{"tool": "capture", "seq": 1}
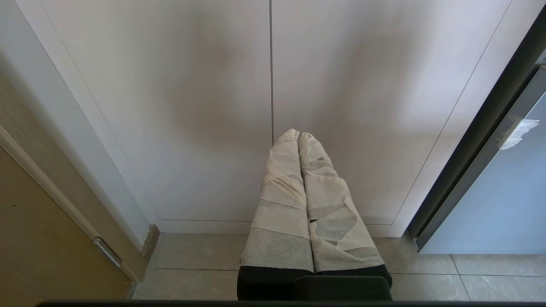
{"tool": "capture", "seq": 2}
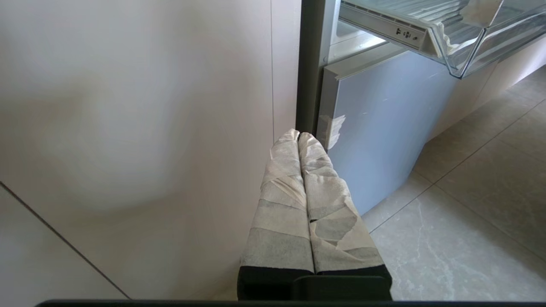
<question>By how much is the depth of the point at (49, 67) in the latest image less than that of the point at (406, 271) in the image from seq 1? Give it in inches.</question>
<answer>28.2 inches</answer>
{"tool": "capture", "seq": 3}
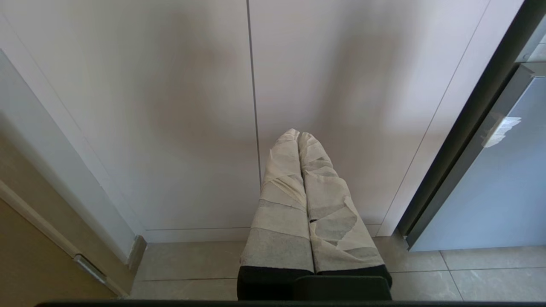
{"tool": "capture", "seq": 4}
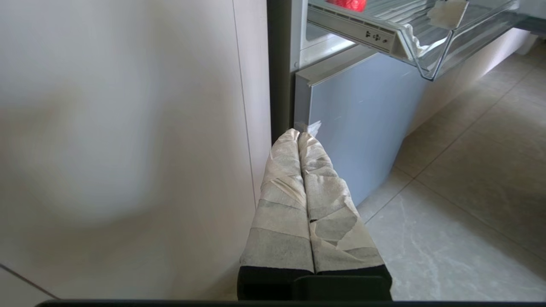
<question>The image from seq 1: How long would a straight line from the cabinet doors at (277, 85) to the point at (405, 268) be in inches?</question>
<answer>33.9 inches</answer>
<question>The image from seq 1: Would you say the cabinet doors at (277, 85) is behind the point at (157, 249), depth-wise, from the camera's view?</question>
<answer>no</answer>
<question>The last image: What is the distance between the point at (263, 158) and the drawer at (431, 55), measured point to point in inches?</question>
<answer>16.0 inches</answer>
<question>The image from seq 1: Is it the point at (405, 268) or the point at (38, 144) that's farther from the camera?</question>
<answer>the point at (405, 268)</answer>
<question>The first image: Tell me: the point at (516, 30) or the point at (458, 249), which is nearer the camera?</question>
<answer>the point at (516, 30)</answer>
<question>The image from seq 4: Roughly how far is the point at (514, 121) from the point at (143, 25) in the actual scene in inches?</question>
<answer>80.7 inches</answer>
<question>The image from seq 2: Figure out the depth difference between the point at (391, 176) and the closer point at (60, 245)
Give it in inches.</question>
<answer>24.8 inches</answer>
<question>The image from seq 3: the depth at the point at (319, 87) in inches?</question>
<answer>25.4 inches</answer>
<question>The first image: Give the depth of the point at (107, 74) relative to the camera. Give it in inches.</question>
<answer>25.0 inches</answer>
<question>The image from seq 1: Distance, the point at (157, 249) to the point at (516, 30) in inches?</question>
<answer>49.2 inches</answer>
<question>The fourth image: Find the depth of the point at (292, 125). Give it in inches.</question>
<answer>25.8 inches</answer>
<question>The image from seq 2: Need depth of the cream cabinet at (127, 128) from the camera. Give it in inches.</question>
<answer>16.5 inches</answer>
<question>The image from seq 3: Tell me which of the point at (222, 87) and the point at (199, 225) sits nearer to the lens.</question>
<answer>the point at (222, 87)</answer>
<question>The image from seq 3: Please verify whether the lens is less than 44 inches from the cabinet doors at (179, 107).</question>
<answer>yes</answer>
